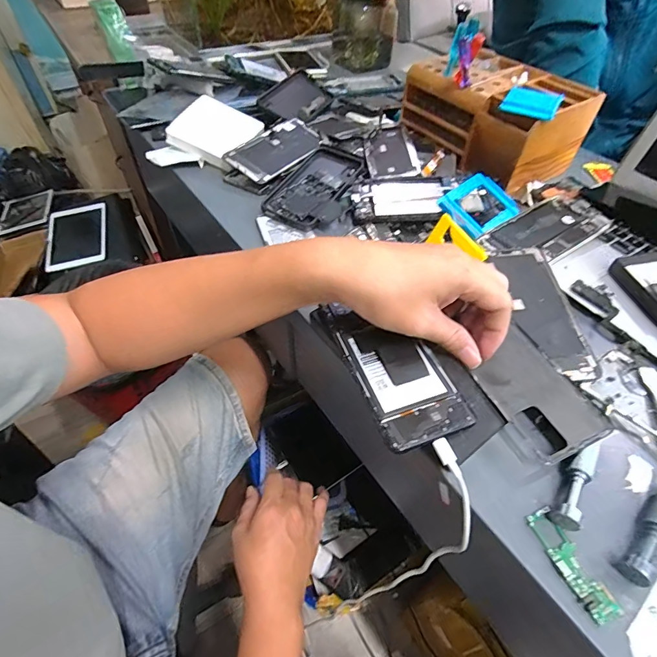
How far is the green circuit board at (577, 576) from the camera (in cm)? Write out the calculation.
Edge pixels: (533, 512), (611, 621)
Physical span across the view ≈ 8.6 cm
Span in the image = √((611 − 533)² + (621 − 512)²) = 134 px
Focal length ≈ 390 px
Depth = focal length × physical span ÷ span in the image = 390 × 8.6 ÷ 134 = 25.0 cm
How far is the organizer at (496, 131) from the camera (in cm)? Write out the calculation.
Edge pixels: (404, 85), (577, 152)
Physical span across the view ≈ 25.5 cm
Span in the image = √((577 − 404)² + (152 − 85)²) = 186 px
Depth = focal length × physical span ÷ span in the image = 390 × 25.5 ÷ 186 = 53.5 cm
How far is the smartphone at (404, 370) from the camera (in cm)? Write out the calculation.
Edge pixels: (332, 304), (419, 447)
Physical span across the view ≈ 13.8 cm
Span in the image = √((419 − 332)² + (447 − 304)²) = 167 px
Depth = focal length × physical span ÷ span in the image = 390 × 13.8 ÷ 167 = 32.2 cm
